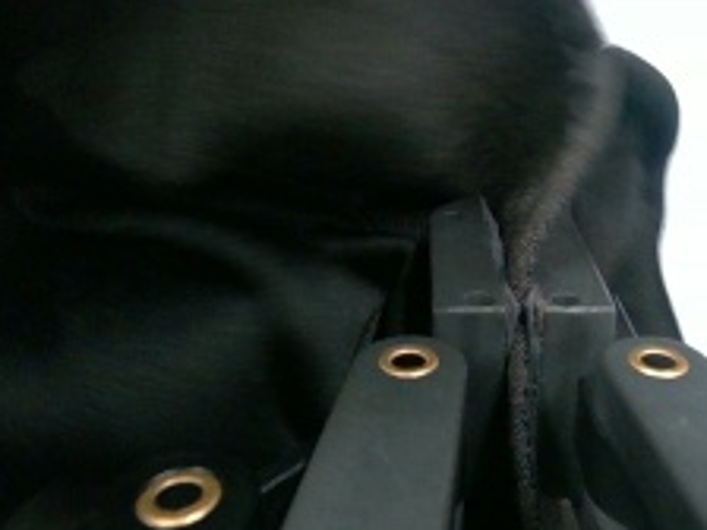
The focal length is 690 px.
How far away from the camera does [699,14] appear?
272 mm

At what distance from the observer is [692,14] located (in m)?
0.27

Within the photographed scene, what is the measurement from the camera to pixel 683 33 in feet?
0.87

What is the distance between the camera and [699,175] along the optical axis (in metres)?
0.22
